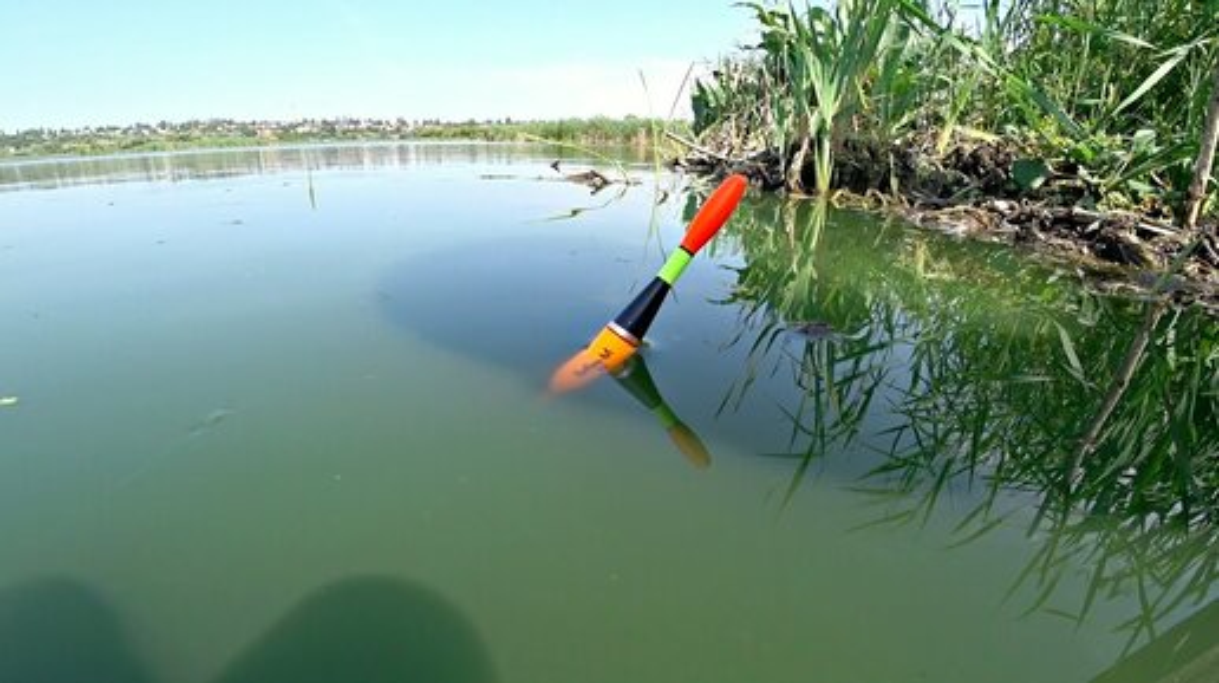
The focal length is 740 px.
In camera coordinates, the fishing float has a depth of 45.9 centimeters.
